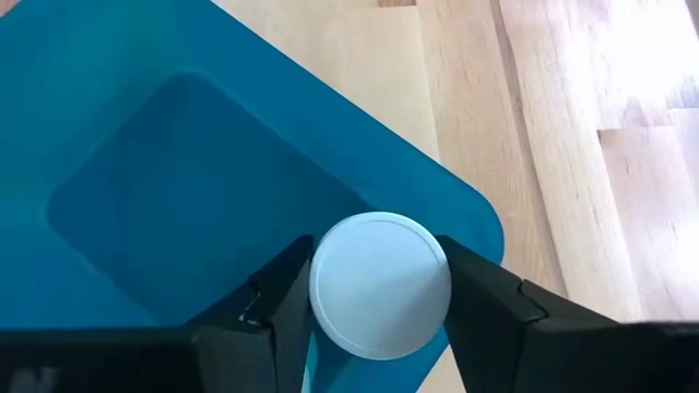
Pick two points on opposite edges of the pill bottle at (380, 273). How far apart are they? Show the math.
Actual size: about 3.5 cm
Edges: (380, 212), (380, 359)
Apparent size = 359 - 212 = 147 px
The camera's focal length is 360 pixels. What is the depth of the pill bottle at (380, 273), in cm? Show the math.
Distance from the camera = focal length * actual size / apparent size = 360 * 3.5 / 147 = 8.6 cm
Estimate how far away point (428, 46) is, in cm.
20.2
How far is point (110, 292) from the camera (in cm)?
16.6
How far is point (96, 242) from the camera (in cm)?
17.1
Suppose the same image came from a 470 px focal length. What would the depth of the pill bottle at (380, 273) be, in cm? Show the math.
Distance from the camera = focal length * actual size / apparent size = 470 * 3.5 / 147 = 11.2 cm
